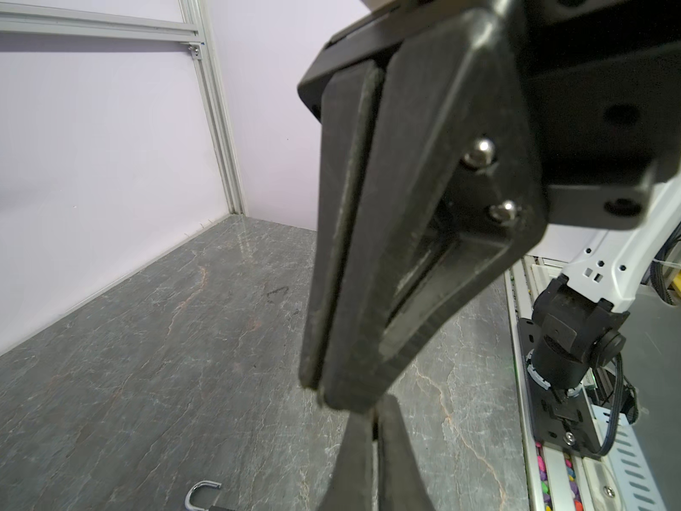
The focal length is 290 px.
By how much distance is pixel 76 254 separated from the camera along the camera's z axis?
558mm

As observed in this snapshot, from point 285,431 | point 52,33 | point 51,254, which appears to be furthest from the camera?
point 51,254

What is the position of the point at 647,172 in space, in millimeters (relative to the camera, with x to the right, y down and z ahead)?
(73, -19, 61)

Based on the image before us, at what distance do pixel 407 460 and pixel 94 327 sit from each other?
1.962ft

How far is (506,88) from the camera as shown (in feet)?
0.177

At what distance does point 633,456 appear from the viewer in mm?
297

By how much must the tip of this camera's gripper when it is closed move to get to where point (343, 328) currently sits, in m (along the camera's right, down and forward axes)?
(-0.008, -0.034, -0.030)

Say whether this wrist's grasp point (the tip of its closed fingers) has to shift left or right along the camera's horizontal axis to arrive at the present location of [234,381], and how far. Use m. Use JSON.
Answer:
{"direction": "left", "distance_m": 0.150}

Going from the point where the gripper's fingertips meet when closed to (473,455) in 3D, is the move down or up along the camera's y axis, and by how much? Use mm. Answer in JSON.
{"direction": "down", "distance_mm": 161}

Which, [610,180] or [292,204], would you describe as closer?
[610,180]

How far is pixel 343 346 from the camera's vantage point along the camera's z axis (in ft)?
0.210

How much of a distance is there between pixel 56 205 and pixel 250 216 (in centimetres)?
40.1

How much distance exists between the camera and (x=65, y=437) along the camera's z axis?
1.193 feet

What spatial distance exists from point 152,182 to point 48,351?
0.338 m

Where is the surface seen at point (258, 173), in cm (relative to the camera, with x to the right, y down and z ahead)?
(-21.5, -20.6, 79.4)

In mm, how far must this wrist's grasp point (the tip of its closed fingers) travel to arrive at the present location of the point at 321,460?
280

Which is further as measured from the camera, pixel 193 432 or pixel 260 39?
pixel 260 39

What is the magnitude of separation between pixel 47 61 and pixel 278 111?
1.210 ft

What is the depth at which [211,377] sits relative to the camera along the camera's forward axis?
0.414 metres

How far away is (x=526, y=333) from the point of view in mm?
436

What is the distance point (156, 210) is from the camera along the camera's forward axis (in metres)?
0.675

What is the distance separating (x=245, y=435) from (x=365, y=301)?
36.2 cm

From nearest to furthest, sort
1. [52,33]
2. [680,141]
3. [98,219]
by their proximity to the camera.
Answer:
[680,141], [52,33], [98,219]

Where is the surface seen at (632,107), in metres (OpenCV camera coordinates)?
(0.062, -0.030, 0.054)

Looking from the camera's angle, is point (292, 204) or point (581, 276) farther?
point (292, 204)

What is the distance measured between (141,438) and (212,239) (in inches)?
17.20

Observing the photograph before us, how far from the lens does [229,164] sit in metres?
0.808
